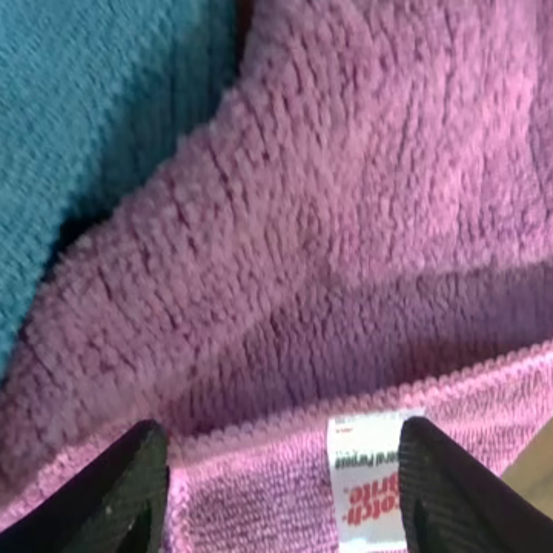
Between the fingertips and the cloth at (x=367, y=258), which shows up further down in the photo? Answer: The fingertips
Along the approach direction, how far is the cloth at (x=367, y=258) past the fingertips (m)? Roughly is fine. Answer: About 0.03 m
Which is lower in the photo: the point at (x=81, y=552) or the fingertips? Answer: The point at (x=81, y=552)
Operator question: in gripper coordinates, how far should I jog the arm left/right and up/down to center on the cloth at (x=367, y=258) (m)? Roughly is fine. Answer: Right by 0.02 m and up by 0.03 m
